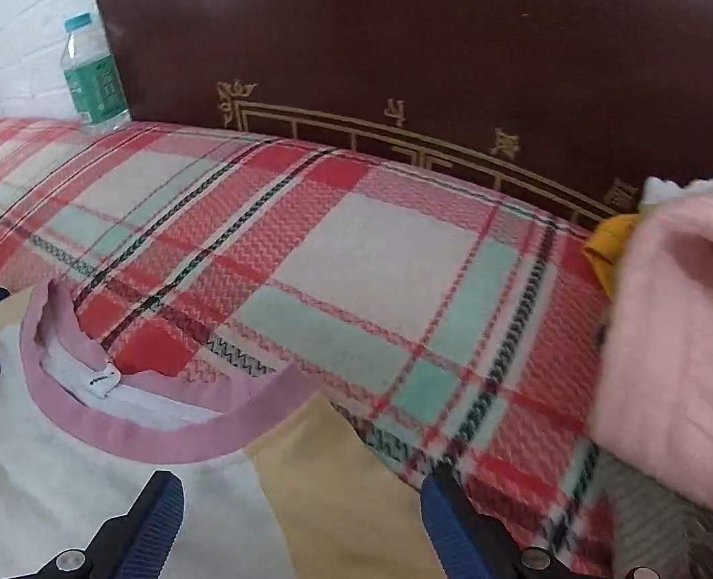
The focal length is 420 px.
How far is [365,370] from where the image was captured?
0.168 meters

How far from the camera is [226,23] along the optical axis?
277 mm

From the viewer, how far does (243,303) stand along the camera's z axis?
7.61 inches

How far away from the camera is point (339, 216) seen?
23.6 centimetres

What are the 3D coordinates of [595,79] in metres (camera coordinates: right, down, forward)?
(0.135, -0.123, 0.184)

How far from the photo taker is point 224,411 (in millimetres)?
147

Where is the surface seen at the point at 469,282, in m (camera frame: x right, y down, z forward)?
(0.056, -0.005, 0.201)

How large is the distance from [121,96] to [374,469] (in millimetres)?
478

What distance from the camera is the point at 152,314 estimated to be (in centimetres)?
18.9

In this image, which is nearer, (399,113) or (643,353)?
(643,353)

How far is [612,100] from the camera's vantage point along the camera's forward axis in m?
0.186

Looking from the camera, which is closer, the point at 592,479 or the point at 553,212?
the point at 592,479

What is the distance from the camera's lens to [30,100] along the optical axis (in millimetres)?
518

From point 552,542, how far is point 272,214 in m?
0.217

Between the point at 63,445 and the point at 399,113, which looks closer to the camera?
the point at 63,445

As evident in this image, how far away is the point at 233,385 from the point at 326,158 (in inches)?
7.12

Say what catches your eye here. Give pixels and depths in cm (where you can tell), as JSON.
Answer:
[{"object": "water bottle", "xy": [92, 75]}, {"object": "collar", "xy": [166, 434], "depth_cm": 13.8}, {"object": "dark wooden headboard", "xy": [436, 29], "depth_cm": 21.6}]

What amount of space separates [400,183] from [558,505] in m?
0.200
